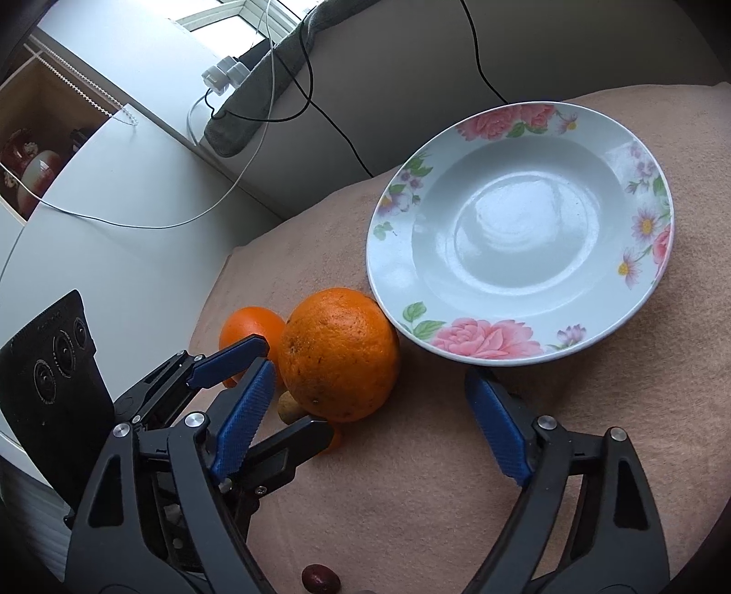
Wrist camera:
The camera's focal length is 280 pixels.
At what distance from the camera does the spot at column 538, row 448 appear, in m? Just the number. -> 0.061
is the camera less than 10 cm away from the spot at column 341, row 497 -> no
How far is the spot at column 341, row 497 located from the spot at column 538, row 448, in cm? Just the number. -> 12.4
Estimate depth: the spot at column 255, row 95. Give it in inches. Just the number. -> 13.2
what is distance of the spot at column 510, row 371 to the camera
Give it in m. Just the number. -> 0.117
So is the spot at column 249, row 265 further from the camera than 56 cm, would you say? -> no
